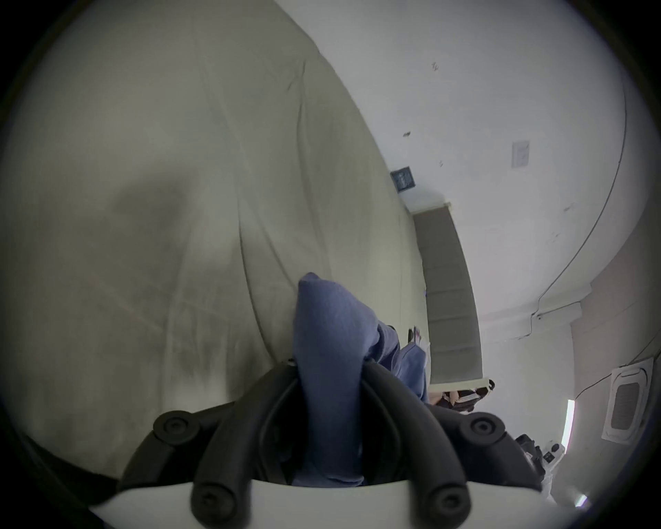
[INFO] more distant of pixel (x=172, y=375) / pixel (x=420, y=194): pixel (x=420, y=194)
